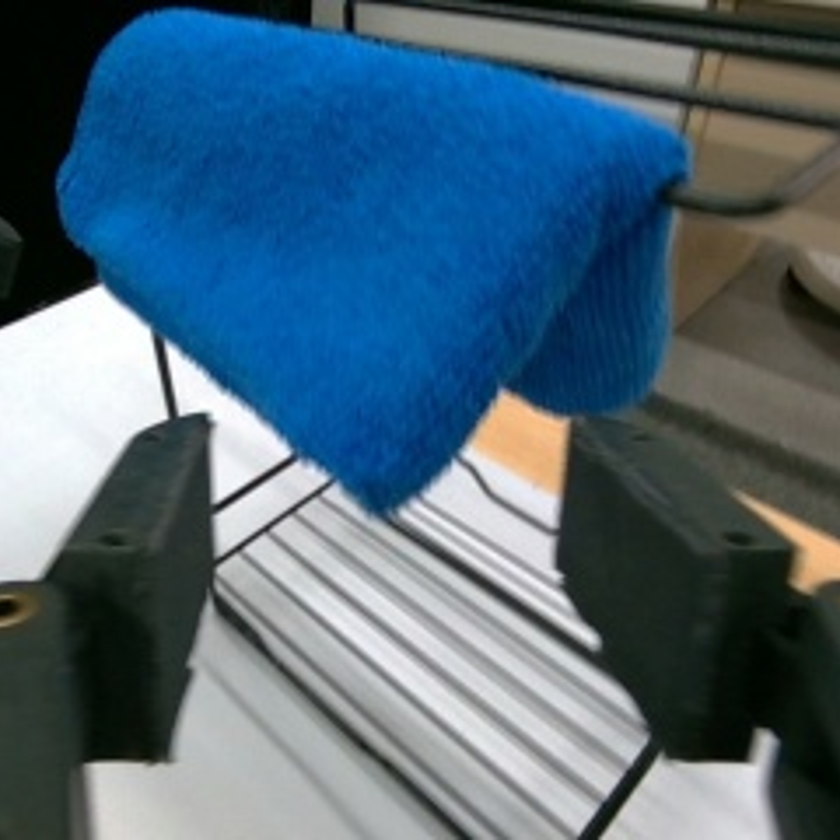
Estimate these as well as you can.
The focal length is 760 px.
Prompt: how wide is the blue cloth at <369, 218>, more than 14 centimetres? Yes or no?
Response: No

Prompt: What depth does the camera see the blue cloth at <369, 218> at? (in cm)
Response: 14.3 centimetres

